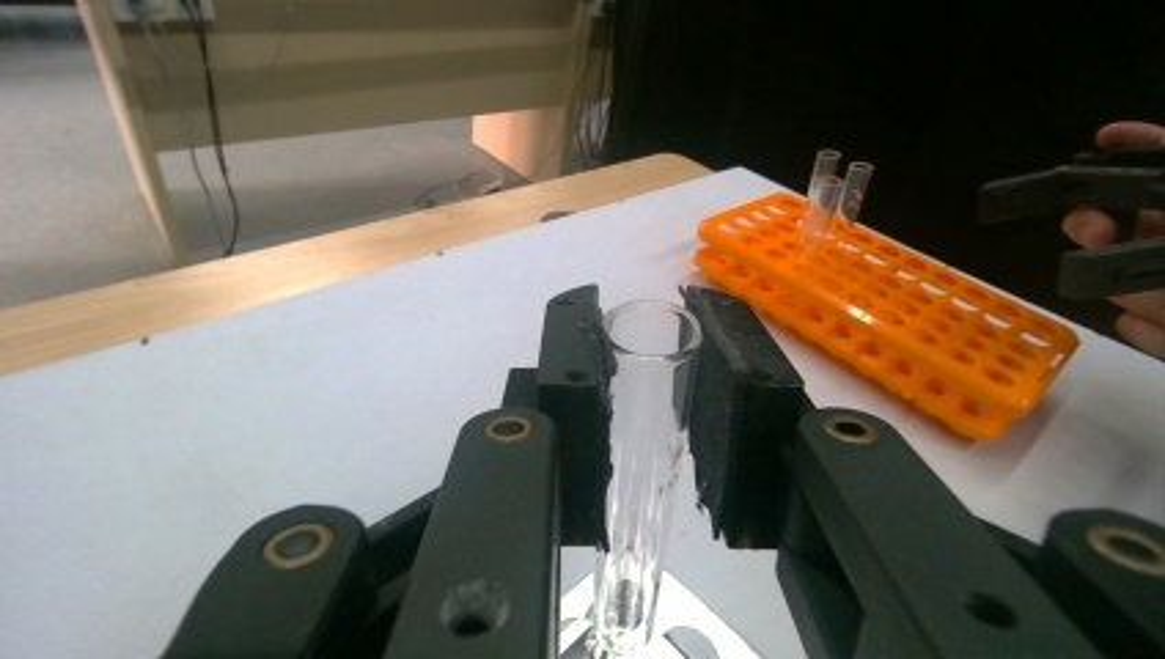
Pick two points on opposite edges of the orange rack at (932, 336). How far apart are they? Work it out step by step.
Real span ≈ 24.1 cm
Edges: (701, 224), (1043, 395)
Span in the image = √((1043 − 701)² + (395 − 224)²) = 382 px
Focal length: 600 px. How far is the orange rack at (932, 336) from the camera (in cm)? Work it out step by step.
Distance = focal length × real span ÷ span in the image = 600 × 24.1 ÷ 382 = 37.9 cm
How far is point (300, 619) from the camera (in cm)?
5.0
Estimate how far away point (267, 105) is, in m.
1.392
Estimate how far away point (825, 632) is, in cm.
6.8
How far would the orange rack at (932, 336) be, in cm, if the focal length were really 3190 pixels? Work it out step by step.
Distance = focal length × real span ÷ span in the image = 3190 × 24.1 ÷ 382 = 201.3 cm
